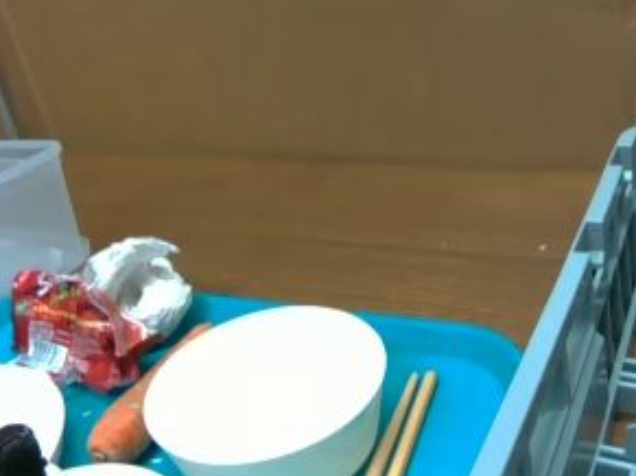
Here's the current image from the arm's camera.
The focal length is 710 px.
Of the surface at (81, 289) and the surface at (90, 171), the one with the larger depth is the surface at (90, 171).
Of the surface at (512, 153) and the surface at (462, 381), the one with the larger depth is the surface at (512, 153).
Of the surface at (171, 57) and the surface at (232, 204), the one with the larger depth is the surface at (171, 57).
The surface at (49, 25) has a depth from the camera of 90.0 cm.
